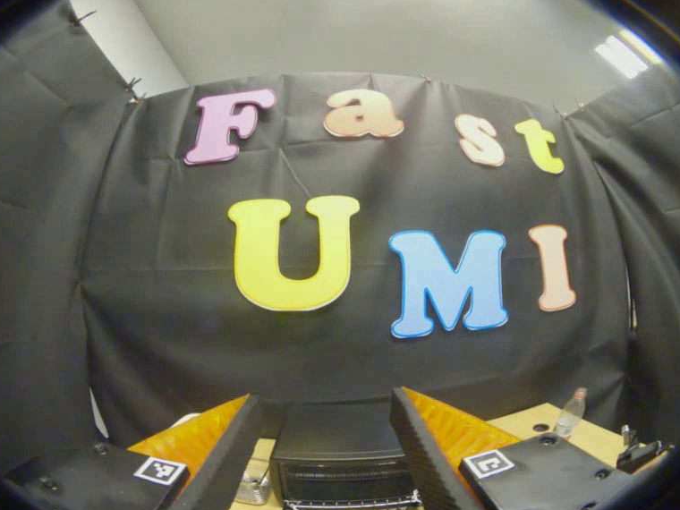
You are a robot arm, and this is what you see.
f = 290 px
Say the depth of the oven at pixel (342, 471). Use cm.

About 41.8 cm.

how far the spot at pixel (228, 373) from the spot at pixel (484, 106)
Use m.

Somewhere around 1.360 m.

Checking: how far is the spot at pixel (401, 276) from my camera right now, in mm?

It's 724 mm away.

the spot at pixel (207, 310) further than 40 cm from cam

Yes

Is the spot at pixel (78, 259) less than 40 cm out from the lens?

No

